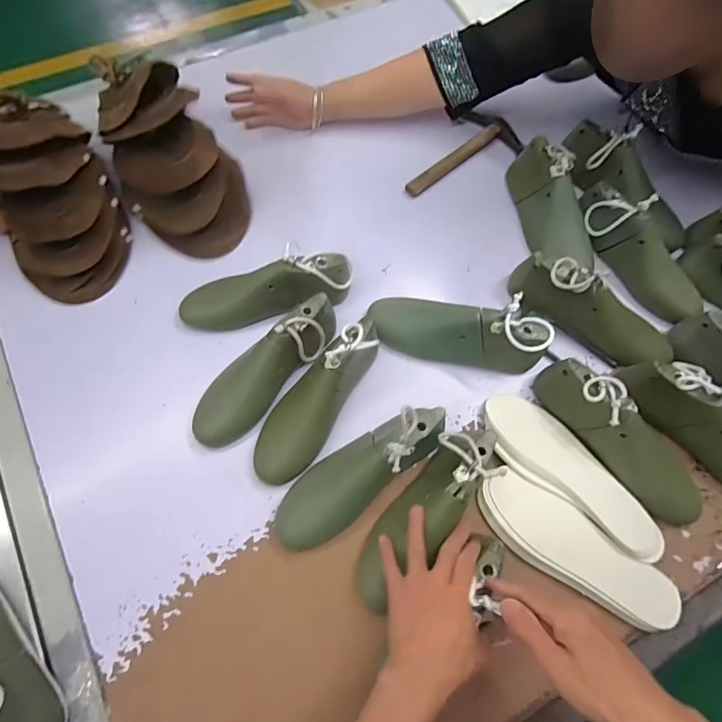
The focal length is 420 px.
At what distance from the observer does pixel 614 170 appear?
69.6 centimetres

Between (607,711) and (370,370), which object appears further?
(370,370)

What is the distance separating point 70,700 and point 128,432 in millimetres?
287

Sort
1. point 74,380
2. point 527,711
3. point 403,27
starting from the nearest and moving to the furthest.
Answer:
point 527,711, point 74,380, point 403,27

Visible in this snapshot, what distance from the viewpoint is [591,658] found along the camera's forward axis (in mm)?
327

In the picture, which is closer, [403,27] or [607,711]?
[607,711]

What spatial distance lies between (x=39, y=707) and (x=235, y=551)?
22.8 cm

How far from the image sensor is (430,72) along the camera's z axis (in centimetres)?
69.6

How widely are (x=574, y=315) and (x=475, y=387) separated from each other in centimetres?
17.3

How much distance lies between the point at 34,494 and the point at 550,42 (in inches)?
37.93

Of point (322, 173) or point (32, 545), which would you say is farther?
point (322, 173)

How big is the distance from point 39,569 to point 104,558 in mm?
77

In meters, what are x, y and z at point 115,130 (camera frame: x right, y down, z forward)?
(-0.341, -0.318, 0.574)

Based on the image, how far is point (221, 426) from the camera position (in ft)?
1.720

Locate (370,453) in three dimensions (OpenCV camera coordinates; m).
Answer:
(0.010, 0.115, 0.517)

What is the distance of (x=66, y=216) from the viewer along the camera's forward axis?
0.553m

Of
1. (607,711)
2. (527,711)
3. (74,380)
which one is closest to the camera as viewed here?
(607,711)

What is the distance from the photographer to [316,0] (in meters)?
1.420

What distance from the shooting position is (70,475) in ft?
1.644

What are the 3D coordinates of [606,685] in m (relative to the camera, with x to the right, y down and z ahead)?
(0.178, 0.238, 0.313)

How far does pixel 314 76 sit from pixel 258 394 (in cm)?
72.0

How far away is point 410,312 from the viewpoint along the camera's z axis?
58.1 centimetres

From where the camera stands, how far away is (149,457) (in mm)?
519
